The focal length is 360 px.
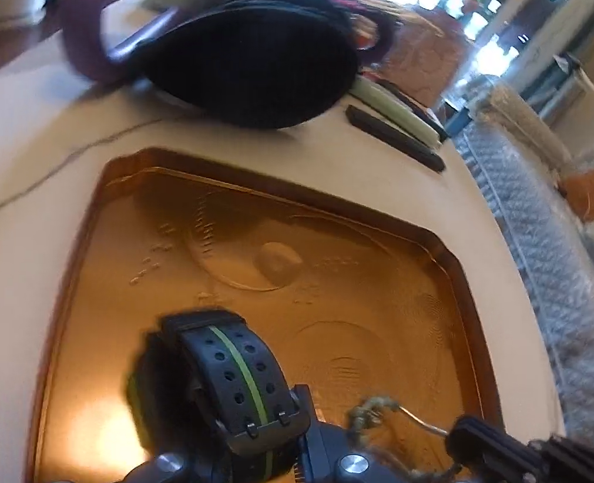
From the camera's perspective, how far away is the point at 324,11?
0.806 feet

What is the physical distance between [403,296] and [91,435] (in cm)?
20.6

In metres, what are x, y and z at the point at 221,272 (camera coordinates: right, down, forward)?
(-0.038, 0.015, 0.178)

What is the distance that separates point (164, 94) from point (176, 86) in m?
0.044

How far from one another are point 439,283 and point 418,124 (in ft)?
0.945

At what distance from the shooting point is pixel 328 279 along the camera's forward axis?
0.694ft

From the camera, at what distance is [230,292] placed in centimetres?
17.3

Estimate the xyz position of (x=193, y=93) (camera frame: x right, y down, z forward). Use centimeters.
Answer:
(-6.9, -10.6, 23.1)

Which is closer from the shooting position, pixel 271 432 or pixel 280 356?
pixel 271 432

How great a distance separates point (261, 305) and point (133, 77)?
0.208m

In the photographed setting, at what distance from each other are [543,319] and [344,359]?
0.929 meters

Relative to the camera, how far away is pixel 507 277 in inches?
14.70

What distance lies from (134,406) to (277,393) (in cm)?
6.8

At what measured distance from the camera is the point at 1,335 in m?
0.104

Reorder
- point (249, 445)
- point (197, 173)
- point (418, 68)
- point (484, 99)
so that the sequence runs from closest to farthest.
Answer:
point (249, 445), point (197, 173), point (418, 68), point (484, 99)

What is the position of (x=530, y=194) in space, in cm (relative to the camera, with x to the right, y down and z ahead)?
(76.1, -18.1, 99.6)

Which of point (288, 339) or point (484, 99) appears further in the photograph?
point (484, 99)

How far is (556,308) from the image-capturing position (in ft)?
2.600

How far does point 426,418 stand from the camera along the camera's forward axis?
0.601 ft

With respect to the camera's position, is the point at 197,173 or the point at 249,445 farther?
the point at 197,173

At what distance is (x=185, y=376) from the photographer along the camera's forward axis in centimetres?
9.0

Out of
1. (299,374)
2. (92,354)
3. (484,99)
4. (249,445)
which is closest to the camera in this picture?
(249,445)

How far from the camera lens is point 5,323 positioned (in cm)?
10.8
